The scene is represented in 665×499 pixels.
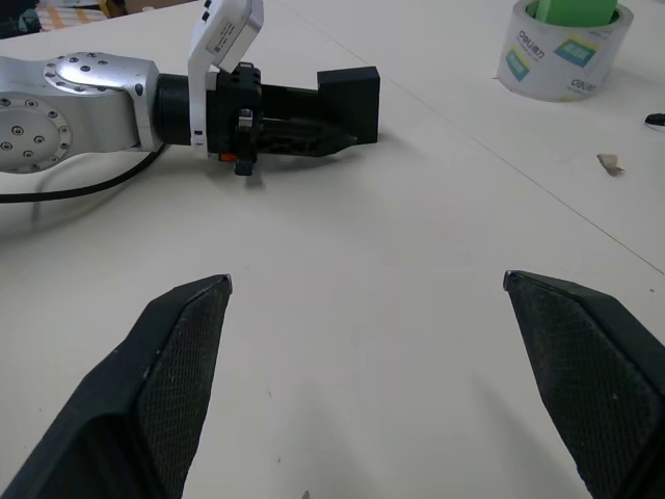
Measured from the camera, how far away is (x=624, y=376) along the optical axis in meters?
0.062

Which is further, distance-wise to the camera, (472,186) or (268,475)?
(472,186)

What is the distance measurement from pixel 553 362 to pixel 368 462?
4.51 inches

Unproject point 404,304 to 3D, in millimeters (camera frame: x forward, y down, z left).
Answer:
(222, 30, -42)

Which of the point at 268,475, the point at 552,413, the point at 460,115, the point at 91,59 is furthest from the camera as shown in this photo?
the point at 460,115

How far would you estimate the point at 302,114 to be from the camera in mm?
284

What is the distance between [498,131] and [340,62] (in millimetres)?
181

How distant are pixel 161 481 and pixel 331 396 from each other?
0.441ft

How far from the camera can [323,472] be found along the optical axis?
170 millimetres

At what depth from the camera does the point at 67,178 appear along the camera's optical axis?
306 millimetres

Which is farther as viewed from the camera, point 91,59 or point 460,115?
point 460,115

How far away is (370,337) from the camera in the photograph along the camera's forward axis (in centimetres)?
21.0

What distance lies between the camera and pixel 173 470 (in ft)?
0.221

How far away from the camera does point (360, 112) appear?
29.2 cm

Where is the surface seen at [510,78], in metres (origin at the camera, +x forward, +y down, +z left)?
(0.359, -0.150, -0.161)

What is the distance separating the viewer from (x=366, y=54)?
1.428 feet

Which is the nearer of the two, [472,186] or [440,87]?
[472,186]

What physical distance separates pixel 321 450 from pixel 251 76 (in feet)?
0.729

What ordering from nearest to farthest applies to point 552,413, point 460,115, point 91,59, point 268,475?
1. point 552,413
2. point 268,475
3. point 91,59
4. point 460,115

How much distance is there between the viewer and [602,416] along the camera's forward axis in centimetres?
6.7

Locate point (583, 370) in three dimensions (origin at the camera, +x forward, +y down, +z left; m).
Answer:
(0.072, 0.022, -0.045)

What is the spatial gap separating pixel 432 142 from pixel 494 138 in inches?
2.04

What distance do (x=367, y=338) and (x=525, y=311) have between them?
0.397 feet
